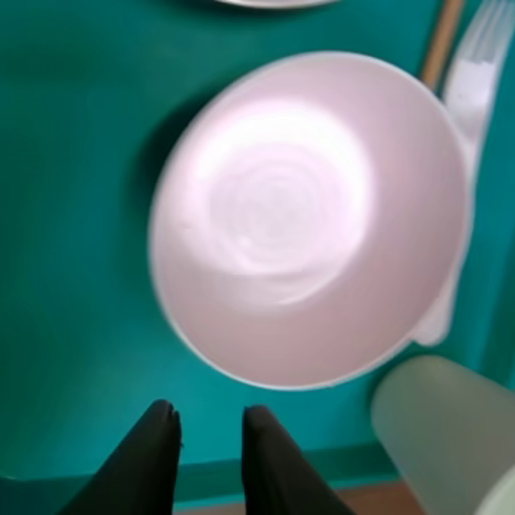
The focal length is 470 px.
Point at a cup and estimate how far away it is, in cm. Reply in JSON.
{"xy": [491, 458], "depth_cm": 17.5}
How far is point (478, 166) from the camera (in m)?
0.22
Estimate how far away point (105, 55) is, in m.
0.17
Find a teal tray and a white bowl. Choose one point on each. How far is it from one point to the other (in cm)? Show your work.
Teal tray: at (27, 99), depth ≈ 16.9 cm
White bowl: at (311, 219), depth ≈ 20.6 cm
Difference in the image plane ≈ 11.8 cm
Depth difference = 20.6 − 16.9 = 3.7 cm
Total distance = √(difference in the image plane² + depth difference²) = √(11.8² + 3.7²) = 12.4 cm
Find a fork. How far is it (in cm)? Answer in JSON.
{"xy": [475, 69], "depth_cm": 20.0}
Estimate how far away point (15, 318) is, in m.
0.19
